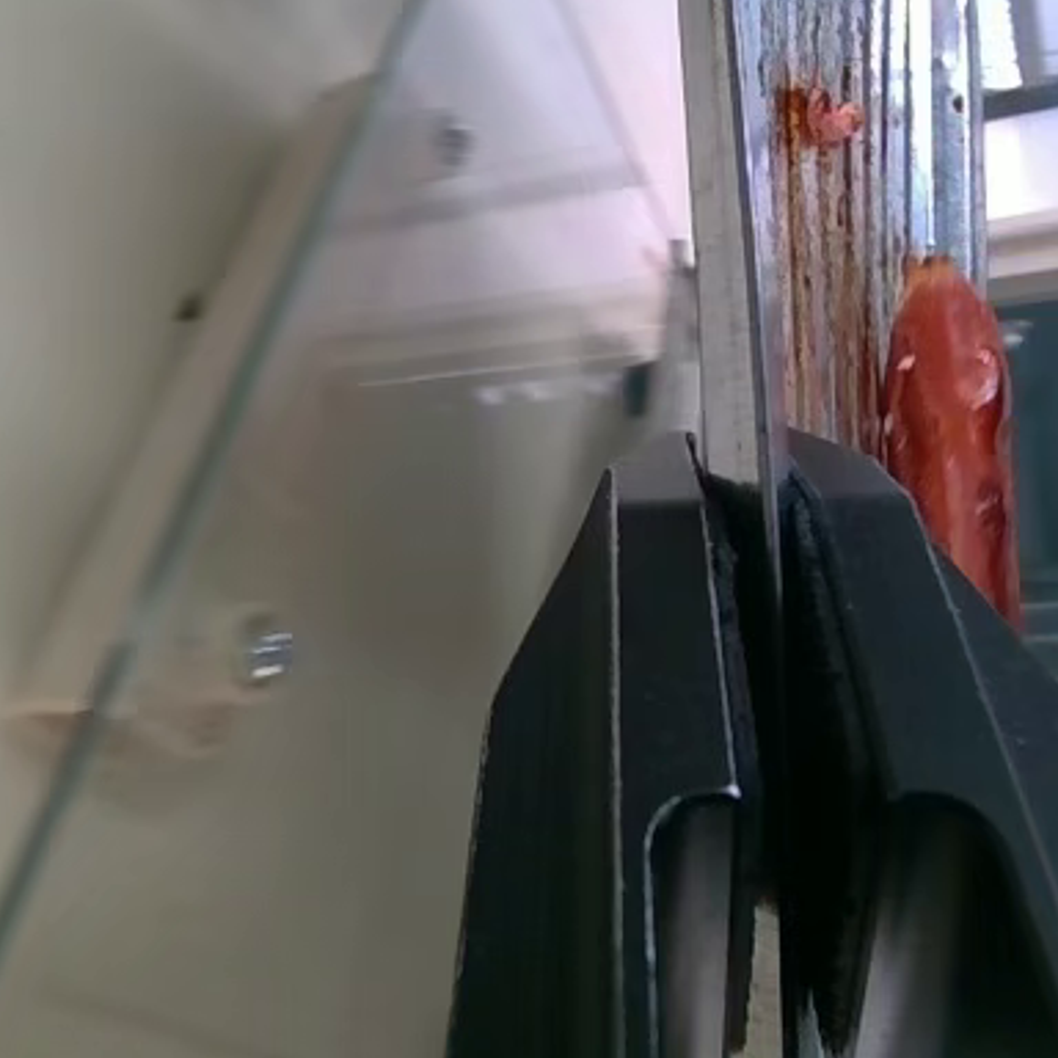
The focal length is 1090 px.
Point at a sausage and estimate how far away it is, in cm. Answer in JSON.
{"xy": [943, 417], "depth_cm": 13.8}
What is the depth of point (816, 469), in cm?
7.6
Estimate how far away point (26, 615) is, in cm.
15.8
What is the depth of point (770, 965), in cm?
6.9
